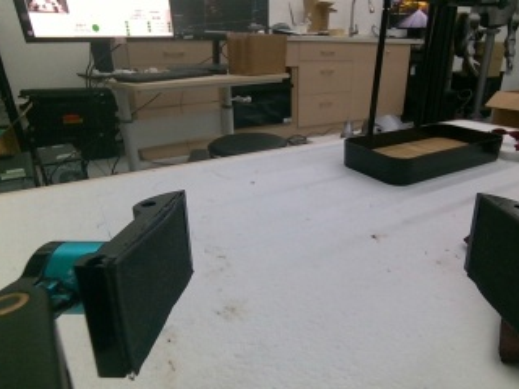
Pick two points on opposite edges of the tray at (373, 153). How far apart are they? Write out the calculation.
Physical size: about 20.0 cm
Opposite edges: (346, 166), (502, 140)
Size in the image = sqrt((502 - 346)^2 + (166 - 140)^2) = 158 px
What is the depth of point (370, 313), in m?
0.193
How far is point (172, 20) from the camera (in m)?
1.636
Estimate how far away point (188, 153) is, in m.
2.262
